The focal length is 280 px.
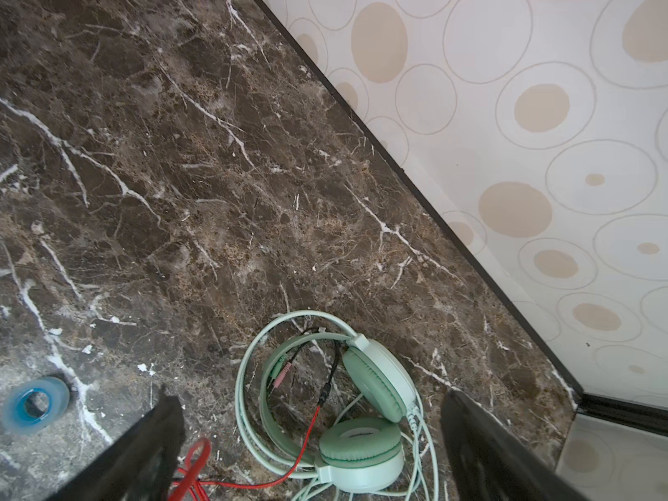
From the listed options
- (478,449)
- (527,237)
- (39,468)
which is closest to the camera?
(478,449)

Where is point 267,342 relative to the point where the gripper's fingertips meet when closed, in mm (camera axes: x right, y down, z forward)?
(-86, 71, 292)

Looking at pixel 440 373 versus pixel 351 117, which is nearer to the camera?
pixel 440 373

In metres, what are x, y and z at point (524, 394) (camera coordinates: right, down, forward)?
(0.339, 0.243, 0.536)

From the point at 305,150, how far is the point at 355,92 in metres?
0.160

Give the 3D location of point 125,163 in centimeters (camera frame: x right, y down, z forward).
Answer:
(-28.6, -11.1, 36.2)

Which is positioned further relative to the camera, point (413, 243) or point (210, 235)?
point (413, 243)

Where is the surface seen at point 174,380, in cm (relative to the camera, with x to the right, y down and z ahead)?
(-19.9, 15.0, 33.6)

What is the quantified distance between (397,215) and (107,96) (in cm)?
47.7

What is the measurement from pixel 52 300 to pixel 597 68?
2.145 feet

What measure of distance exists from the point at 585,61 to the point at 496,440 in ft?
1.354

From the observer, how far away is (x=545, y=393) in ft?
1.819

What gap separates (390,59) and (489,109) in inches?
6.65

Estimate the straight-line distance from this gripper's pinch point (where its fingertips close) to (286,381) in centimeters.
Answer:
32.1

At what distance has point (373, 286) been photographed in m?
0.467

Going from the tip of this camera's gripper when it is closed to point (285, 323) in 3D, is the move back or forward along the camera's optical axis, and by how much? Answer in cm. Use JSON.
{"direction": "forward", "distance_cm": 30.7}

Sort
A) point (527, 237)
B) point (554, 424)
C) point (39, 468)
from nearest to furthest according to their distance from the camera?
point (39, 468) → point (527, 237) → point (554, 424)

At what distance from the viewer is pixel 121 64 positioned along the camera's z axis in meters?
0.386

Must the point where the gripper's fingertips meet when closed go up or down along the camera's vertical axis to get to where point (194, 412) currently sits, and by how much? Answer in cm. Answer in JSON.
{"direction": "down", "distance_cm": 13.8}

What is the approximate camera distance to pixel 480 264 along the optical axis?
1.912 feet

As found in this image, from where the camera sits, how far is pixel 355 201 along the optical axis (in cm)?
48.7

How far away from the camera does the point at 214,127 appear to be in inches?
16.50

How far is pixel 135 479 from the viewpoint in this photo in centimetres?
6.8

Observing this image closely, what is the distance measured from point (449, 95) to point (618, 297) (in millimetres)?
385

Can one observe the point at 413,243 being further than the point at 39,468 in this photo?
Yes

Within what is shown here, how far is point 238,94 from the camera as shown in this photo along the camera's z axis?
0.445 m

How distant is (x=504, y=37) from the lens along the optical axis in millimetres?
350
